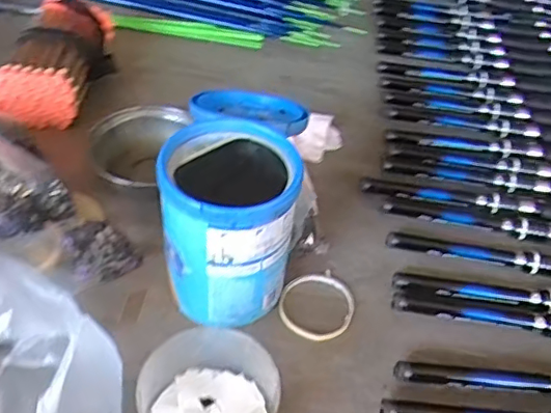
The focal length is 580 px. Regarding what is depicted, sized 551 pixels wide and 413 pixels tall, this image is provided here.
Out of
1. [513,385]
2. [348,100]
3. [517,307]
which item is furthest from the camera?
[348,100]

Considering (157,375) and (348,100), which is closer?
(157,375)

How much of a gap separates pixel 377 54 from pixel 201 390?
678mm

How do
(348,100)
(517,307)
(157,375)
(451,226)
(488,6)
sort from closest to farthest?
(157,375) < (517,307) < (451,226) < (348,100) < (488,6)

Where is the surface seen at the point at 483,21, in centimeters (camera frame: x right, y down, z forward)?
(40.7, -36.3, 112.3)

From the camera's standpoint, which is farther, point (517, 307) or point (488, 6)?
point (488, 6)

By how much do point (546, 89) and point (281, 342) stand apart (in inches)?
27.02

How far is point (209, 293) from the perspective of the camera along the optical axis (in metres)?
0.56

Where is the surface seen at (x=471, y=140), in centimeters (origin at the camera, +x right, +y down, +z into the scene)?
(29.2, -9.8, 85.4)

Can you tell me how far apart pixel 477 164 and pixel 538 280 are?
0.21 meters

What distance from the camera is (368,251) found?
68.5 cm

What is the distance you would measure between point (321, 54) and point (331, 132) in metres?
0.24

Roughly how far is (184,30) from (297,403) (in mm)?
662

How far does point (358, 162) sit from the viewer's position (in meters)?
0.80

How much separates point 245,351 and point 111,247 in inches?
7.99

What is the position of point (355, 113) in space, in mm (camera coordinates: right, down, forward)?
(121, -140, 875)

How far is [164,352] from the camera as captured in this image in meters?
0.51

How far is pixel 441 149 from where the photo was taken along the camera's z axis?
0.83 metres

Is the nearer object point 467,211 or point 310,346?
point 310,346

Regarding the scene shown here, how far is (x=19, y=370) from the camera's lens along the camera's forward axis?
21.71 inches

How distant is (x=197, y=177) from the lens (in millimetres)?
630

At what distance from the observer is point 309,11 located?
42.91 inches

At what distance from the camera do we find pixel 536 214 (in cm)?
74.5
